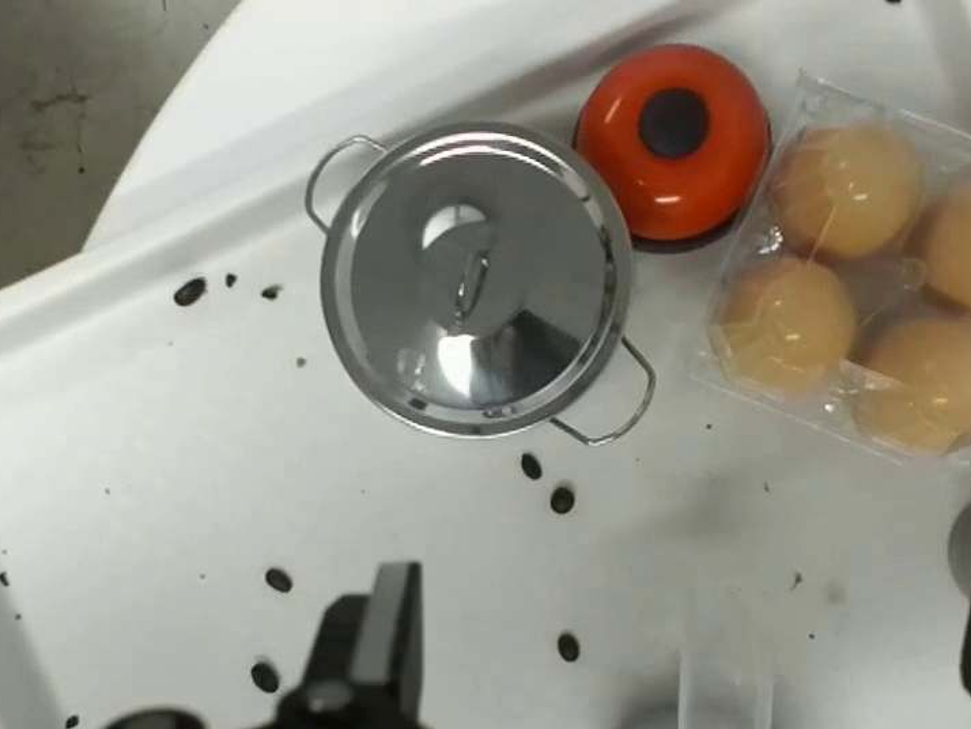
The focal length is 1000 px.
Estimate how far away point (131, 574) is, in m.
0.408
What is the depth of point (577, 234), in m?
0.310
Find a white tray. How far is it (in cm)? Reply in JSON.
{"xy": [105, 450], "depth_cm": 40.4}
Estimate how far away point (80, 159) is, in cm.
122.1
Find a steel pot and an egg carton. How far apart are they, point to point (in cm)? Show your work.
Steel pot: pixel (475, 260), depth ~ 31.2 cm
Egg carton: pixel (910, 235), depth ~ 32.2 cm
Difference across the image ~ 14.0 cm
Depth difference = 32.2 - 31.2 = 1.0 cm
Straight-line distance = sqrt(difference across the image**2 + depth difference**2) = sqrt(14.0**2 + 1.0**2) = 14.0 cm
